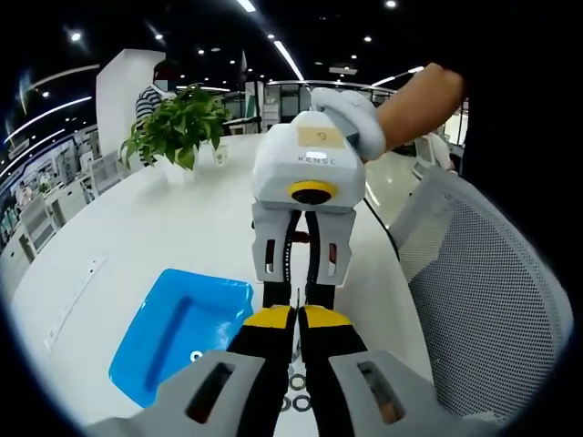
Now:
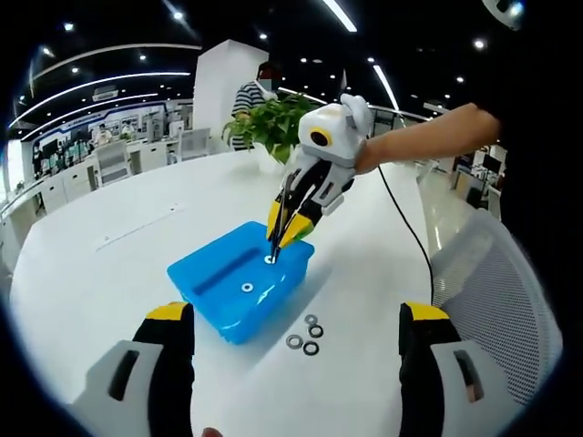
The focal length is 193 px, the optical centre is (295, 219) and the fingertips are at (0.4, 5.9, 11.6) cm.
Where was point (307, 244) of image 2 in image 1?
[241, 283]
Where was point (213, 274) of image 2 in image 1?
[155, 351]
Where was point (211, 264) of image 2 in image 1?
[146, 342]
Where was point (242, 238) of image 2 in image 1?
[167, 290]
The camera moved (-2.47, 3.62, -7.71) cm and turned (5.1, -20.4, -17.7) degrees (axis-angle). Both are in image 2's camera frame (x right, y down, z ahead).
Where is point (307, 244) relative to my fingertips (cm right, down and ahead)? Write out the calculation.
Match in image 1: (241, 283)
Lens distortion: small
With the camera's turn undone = (241, 283) rotated by (-5.1, 20.4, 17.7) degrees = (290, 290)
Shift in y = 290 - 244 = 46 px
Pixels from centre = 290 - 219 = 71 px
Depth = (focal length * move down - pixels from centre * move ahead) / shift = (193 * 3.62 - 71 * (-7.71)) / 46 = (698.66 - (-547.41)) / 46 = 1246.07 / 46 = 27.1 cm
Right of the camera = (x - centre x) * depth / focal length = (307 - 295) * 27.1 / 193 = 1.7 cm
Down from the camera = (y - centre y) * depth / focal length = (244 - 219) * 27.1 / 193 = 3.5 cm
From the fingertips = (right, down, depth) - fingertips = (1.7, 3.5, 27.1) - (0.4, 5.9, 11.6) = (1.3, -2.4, 15.5) cm
Between the fingers? no
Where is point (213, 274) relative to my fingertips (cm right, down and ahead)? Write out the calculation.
Match in image 1: (155, 351)
Lens distortion: too large to triangulate
Estimated depth ≈ 25.7 cm
Right of the camera ≈ -12.0 cm
Down from the camera ≈ 8.1 cm
From the fingertips = (right, down, depth) - fingertips = (-12.0, 8.1, 25.7) - (0.4, 5.9, 11.6) = (-12.4, 2.2, 14.1) cm
Between the fingers? no
